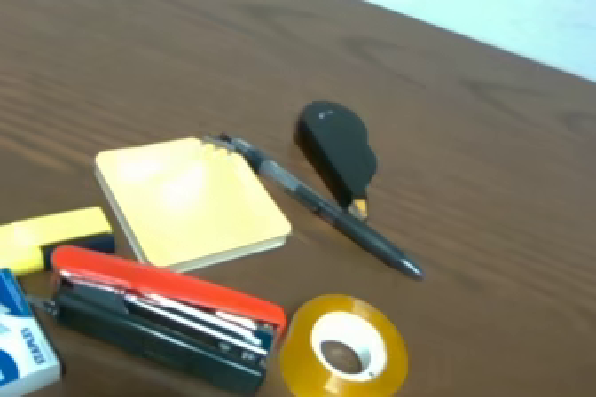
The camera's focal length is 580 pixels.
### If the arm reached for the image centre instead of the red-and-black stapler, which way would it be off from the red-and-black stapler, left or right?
right

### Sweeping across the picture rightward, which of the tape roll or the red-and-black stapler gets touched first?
the red-and-black stapler

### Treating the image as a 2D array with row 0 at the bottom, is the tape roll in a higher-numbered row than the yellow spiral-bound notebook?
no

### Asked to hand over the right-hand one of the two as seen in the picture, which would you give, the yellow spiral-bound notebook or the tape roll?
the tape roll

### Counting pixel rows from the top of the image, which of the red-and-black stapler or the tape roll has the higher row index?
the tape roll

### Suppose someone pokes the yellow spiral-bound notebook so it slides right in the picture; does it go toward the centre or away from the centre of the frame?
toward the centre

